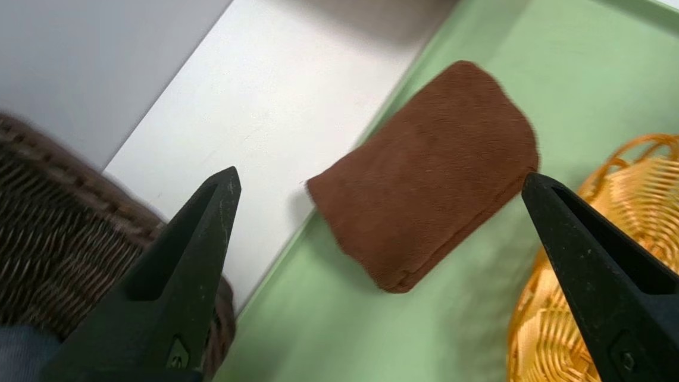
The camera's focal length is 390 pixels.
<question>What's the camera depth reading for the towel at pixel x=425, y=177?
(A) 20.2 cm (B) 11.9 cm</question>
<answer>(A) 20.2 cm</answer>
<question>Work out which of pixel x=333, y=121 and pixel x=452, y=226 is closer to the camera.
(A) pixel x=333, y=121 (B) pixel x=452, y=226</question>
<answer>(B) pixel x=452, y=226</answer>
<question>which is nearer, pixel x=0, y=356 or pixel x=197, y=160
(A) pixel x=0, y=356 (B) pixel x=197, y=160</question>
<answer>(A) pixel x=0, y=356</answer>
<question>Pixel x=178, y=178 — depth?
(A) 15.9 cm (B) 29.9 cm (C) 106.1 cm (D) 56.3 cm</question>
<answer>(B) 29.9 cm</answer>
